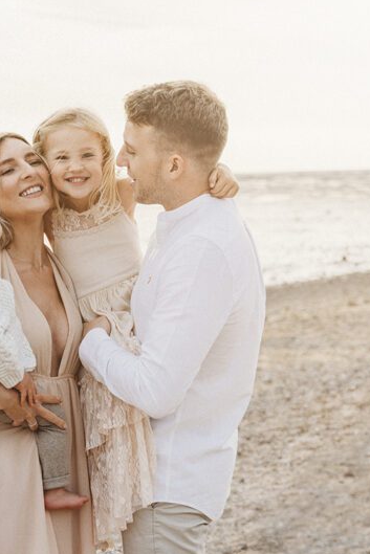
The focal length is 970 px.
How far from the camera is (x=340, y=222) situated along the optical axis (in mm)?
31837

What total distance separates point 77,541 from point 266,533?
9.43 feet

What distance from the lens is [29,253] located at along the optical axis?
3.00 metres

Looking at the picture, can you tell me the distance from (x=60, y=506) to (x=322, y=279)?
48.1 feet

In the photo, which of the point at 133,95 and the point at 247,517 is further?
the point at 247,517

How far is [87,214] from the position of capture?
123 inches

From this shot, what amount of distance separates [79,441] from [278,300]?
464 inches

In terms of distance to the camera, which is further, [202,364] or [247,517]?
[247,517]

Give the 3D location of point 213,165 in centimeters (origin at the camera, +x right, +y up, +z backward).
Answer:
(8, 32, -287)

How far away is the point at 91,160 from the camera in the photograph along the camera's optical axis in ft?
10.0

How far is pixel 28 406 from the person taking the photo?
8.76 ft

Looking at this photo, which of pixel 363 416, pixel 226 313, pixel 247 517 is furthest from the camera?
pixel 363 416

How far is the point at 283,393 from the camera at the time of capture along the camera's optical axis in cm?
869

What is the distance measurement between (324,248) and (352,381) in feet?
46.5

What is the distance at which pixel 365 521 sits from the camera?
224 inches

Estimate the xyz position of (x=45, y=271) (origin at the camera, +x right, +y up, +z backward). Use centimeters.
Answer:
(-43, 2, -302)

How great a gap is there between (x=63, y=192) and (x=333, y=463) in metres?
4.23

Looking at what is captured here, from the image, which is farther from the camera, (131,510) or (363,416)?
(363,416)

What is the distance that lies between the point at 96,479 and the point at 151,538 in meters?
0.25

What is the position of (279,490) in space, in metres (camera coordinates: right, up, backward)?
(0.62, -1.39, -6.24)

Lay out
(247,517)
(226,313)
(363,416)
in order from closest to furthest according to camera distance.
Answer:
(226,313) → (247,517) → (363,416)

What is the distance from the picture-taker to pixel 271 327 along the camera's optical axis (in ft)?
40.1

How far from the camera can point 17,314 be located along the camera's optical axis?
9.11 ft
